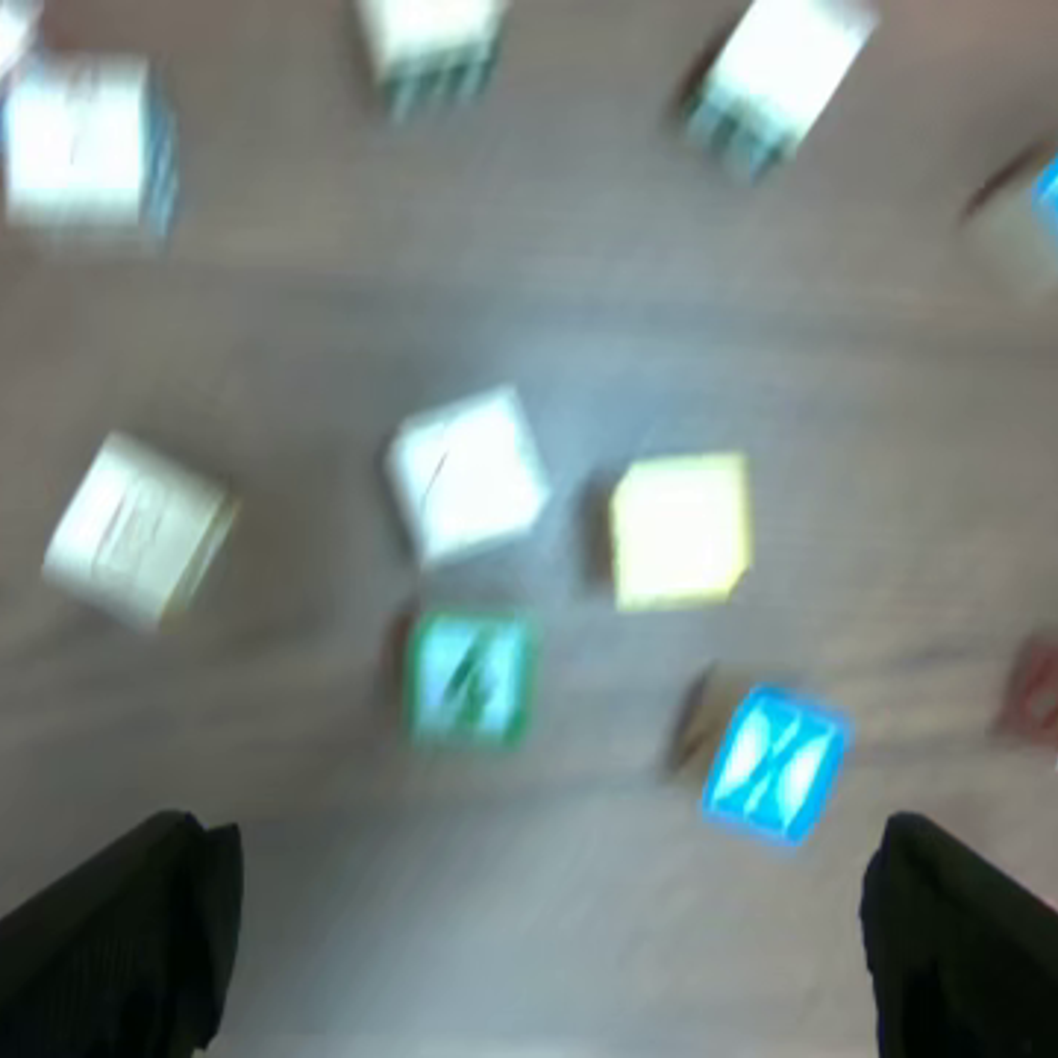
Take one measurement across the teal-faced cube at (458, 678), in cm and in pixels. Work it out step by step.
Real span ≈ 3.1 cm
Edges: (407, 678), (533, 678)
Apparent span = 533 - 407 = 126 px
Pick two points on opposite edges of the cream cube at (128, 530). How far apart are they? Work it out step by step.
Real span ≈ 3.4 cm
Edges: (72, 499), (203, 571)
Apparent span = √((203 - 72)² + (571 - 499)²) = 149 px
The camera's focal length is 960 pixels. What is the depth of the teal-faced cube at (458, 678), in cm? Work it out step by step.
Depth = focal length × real span / apparent span = 960 × 3.1 / 126 = 23.6 cm
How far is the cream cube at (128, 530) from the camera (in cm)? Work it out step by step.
Depth = focal length × real span / apparent span = 960 × 3.4 / 149 = 21.9 cm
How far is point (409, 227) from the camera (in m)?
0.262
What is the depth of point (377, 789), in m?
0.261
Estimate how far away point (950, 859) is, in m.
0.081
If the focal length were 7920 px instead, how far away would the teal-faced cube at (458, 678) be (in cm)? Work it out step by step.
Depth = focal length × real span / apparent span = 7920 × 3.1 / 126 = 194.9 cm
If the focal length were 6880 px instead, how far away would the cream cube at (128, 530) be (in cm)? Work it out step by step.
Depth = focal length × real span / apparent span = 6880 × 3.4 / 149 = 157.0 cm
